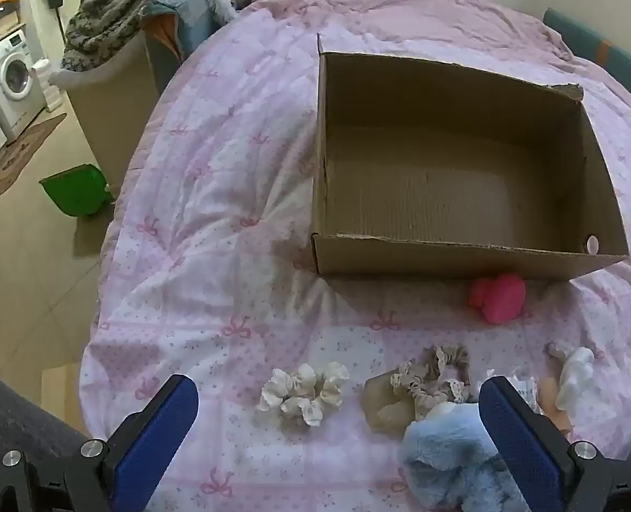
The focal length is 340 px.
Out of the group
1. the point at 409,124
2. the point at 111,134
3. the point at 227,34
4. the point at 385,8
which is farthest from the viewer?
the point at 385,8

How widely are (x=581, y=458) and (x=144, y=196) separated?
405mm

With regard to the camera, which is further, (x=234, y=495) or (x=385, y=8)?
(x=385, y=8)

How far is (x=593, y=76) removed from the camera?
0.723 m

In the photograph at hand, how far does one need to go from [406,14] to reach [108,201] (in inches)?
51.81

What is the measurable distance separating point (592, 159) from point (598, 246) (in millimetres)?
92

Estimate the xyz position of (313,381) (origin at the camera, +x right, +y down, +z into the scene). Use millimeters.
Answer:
(-2, 85, 217)

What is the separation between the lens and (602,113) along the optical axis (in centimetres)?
59.6

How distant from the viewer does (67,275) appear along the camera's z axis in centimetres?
90.8

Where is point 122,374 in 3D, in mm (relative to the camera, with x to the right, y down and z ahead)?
(-163, 95, 234)

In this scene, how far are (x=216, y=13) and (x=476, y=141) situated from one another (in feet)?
1.978

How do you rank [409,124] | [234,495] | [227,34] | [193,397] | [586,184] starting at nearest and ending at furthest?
[193,397], [234,495], [586,184], [409,124], [227,34]

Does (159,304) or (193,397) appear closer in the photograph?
(193,397)

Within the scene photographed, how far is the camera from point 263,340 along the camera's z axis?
0.258m

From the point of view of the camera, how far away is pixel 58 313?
82.8cm

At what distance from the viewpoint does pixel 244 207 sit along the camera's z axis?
13.84 inches

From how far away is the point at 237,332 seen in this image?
0.262 metres

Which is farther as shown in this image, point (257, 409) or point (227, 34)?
point (227, 34)

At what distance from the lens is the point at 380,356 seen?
249 mm

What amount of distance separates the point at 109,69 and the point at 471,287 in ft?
2.745

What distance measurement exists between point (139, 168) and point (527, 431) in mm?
427

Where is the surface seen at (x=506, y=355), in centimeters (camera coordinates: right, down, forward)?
(16.3, 8.3, 24.4)

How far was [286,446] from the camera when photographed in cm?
19.9
